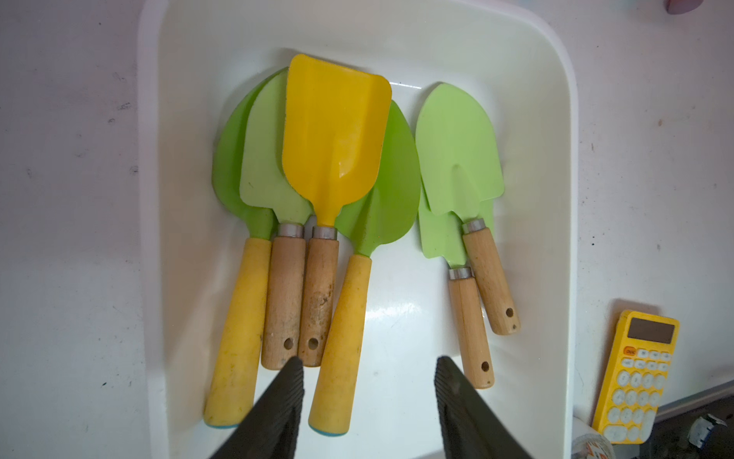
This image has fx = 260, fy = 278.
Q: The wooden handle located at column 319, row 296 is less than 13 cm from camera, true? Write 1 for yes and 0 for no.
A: 0
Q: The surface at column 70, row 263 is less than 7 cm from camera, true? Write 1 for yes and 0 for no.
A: 0
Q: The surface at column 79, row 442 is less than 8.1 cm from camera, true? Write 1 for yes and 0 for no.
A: 0
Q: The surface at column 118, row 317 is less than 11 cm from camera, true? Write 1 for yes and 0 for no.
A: 0
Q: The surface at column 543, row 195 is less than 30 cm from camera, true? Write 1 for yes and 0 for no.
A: 1
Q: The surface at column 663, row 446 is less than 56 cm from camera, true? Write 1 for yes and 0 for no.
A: 1
